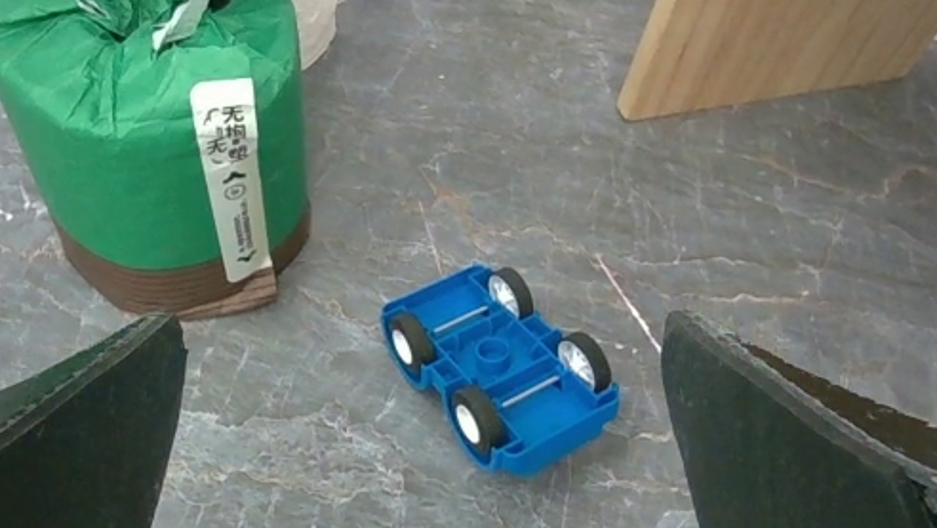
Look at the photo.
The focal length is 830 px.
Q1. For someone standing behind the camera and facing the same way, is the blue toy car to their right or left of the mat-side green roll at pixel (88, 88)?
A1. right

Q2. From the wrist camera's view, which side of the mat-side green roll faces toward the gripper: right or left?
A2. right

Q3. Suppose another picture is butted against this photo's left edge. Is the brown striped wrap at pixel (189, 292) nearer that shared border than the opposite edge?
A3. yes

